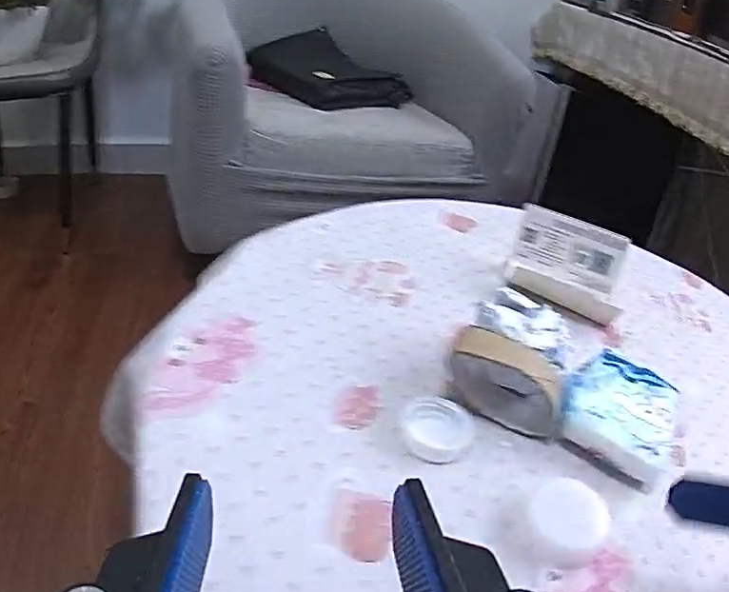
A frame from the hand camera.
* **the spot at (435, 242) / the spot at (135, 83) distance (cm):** 143
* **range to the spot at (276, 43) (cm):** 135
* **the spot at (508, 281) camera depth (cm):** 37
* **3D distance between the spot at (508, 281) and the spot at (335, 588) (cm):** 24
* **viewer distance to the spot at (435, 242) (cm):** 40
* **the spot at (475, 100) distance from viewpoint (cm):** 119
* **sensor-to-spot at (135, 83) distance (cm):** 151
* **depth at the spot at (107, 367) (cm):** 96
